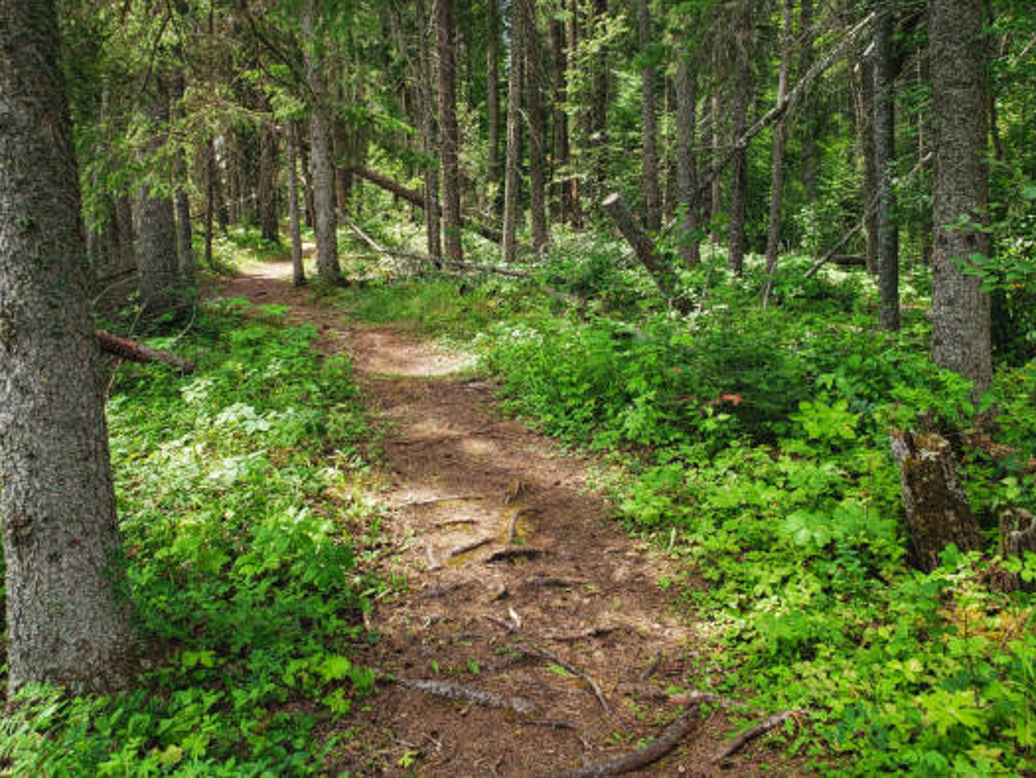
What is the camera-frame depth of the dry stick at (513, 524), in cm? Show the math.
Edge pixels: (516, 509), (510, 544)
Physical span parallel to the image plane: about 28.7 cm
Span in pixels = sqrt((516 - 510)^2 + (544 - 509)^2) = 36 px
Focal length: about 590 px
Depth = focal length * physical span / span in pixels = 590 * 28.7 / 36 = 470.4 cm
